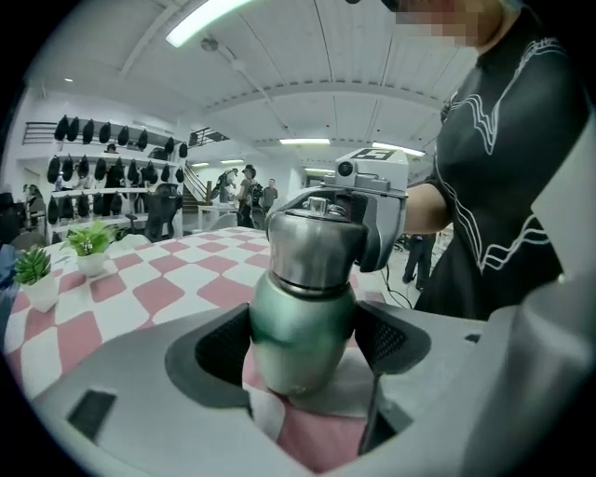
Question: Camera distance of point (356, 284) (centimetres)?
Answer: 26.7cm from the camera.

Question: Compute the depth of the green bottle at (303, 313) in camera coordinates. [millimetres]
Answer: 77mm.

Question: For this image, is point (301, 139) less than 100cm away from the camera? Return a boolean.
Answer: False

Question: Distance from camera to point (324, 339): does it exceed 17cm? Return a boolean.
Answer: False

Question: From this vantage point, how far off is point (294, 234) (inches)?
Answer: Somewhere near 3.0in.

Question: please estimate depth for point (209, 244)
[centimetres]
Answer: 37.7cm or so.

